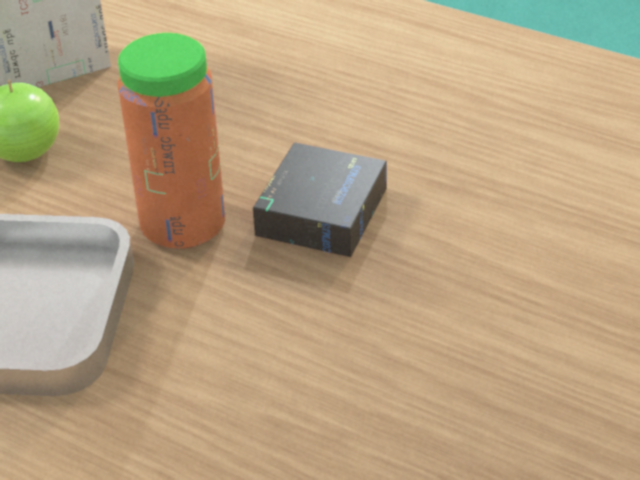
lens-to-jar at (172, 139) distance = 850 mm
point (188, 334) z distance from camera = 855 mm
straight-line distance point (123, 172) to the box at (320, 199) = 170 mm
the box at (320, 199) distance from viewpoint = 914 mm
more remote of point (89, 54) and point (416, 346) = point (89, 54)
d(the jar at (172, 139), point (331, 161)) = 143 mm
